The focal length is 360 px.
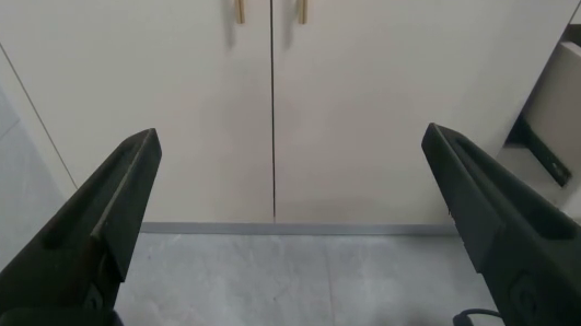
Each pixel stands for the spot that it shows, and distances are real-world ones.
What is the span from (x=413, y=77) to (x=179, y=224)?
0.613 metres

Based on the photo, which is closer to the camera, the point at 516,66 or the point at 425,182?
the point at 516,66

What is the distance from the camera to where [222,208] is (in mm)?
733

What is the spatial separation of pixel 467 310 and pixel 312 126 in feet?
1.681

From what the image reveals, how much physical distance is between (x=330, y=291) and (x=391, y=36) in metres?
0.532

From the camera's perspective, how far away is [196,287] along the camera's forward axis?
76.9 cm

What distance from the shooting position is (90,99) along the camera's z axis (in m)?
0.546

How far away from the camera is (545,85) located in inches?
21.69

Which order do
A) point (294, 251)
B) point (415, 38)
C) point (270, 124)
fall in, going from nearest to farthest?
point (415, 38), point (270, 124), point (294, 251)

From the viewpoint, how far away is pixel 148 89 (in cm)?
54.1

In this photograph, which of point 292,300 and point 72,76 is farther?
point 292,300

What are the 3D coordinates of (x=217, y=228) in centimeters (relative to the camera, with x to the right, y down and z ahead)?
(-18.0, 16.0, 85.5)

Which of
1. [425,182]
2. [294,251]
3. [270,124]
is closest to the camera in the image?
[270,124]

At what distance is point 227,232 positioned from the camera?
0.868 metres

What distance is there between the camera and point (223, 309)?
737 mm

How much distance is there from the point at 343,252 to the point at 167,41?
602 millimetres

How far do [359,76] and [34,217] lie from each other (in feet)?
2.025

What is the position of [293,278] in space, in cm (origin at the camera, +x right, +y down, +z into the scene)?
(0.5, 25.8, 79.2)

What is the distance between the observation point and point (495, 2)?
479 millimetres

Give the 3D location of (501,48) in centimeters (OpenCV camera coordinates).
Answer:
(30.5, -16.6, 52.3)

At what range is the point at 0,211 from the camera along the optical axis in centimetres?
53.2

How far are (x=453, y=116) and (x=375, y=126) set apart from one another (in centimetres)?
12.7
